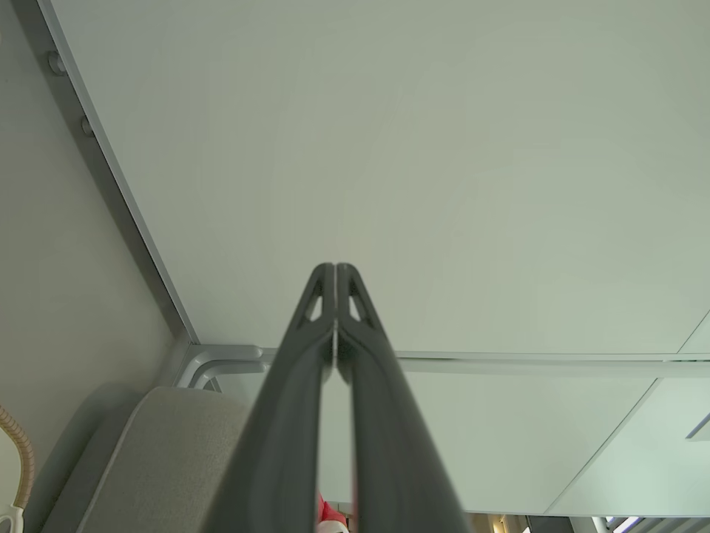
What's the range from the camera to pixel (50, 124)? 52.3 cm
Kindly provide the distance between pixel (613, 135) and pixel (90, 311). 89.8 cm
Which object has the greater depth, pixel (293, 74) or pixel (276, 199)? pixel (276, 199)
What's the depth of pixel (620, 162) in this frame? 54.1 cm
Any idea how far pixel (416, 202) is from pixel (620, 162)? 29.7 cm
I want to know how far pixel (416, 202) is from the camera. 60.7 cm
